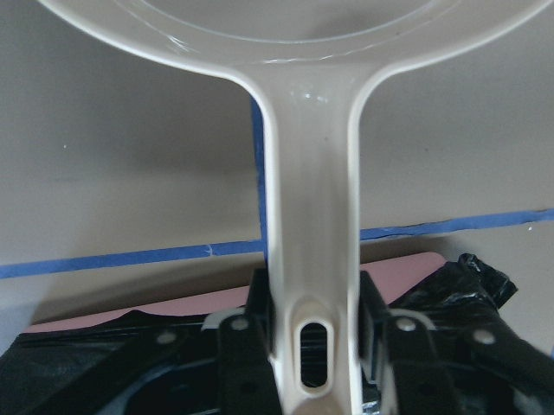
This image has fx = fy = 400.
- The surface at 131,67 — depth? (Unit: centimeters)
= 20.3
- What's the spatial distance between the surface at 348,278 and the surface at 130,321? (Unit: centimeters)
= 17.0
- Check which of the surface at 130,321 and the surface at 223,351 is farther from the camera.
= surface at 130,321
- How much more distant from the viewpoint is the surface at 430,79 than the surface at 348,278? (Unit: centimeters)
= 8.5
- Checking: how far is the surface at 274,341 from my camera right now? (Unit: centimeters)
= 13.6
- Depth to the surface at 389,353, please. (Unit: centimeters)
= 9.5
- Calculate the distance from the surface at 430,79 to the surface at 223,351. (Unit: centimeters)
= 18.8
